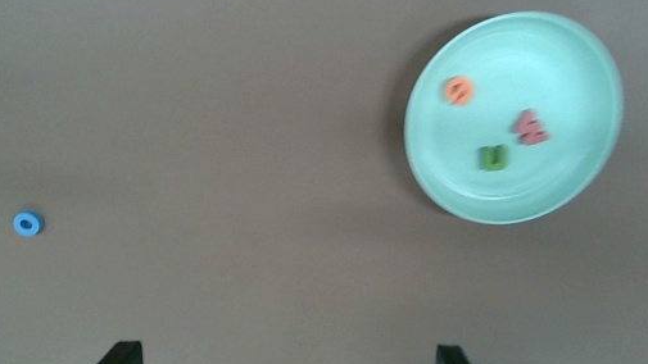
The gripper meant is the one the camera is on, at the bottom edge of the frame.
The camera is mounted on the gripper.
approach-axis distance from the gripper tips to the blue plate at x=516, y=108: 31.4 cm
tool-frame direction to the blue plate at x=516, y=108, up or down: up
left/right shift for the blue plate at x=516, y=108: right 19.3 cm
